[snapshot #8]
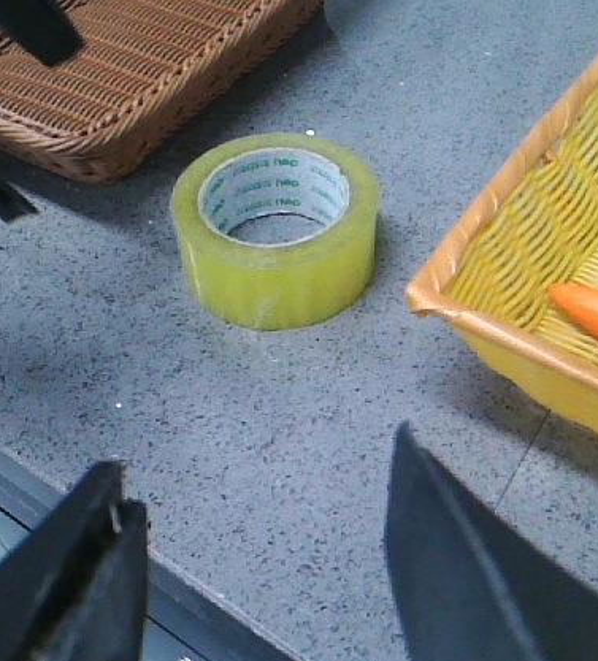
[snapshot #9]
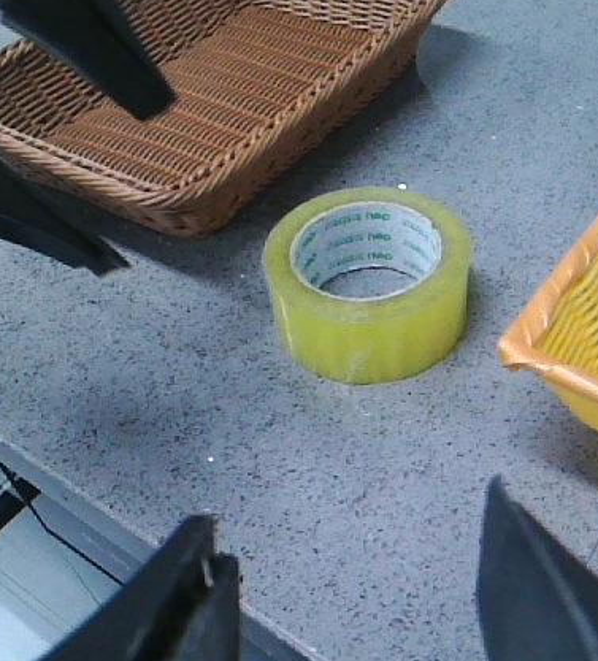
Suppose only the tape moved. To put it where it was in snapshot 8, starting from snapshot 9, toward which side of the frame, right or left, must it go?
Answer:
left
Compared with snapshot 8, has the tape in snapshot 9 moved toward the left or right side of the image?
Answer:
right
